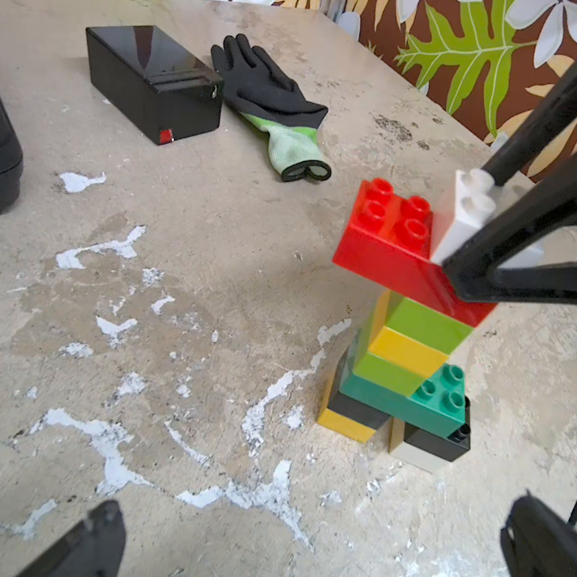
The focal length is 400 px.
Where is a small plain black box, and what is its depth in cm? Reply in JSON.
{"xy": [161, 86], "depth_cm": 31.7}
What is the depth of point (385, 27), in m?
0.740
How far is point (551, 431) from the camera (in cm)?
29.9
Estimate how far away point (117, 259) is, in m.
0.262
